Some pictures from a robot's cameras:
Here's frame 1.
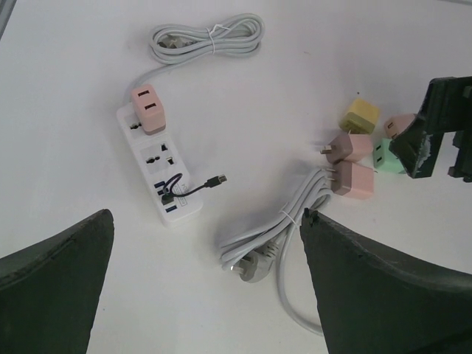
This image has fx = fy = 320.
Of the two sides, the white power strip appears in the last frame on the left.
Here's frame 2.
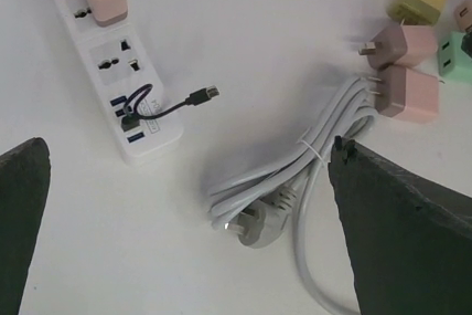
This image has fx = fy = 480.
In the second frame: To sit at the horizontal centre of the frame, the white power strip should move right.
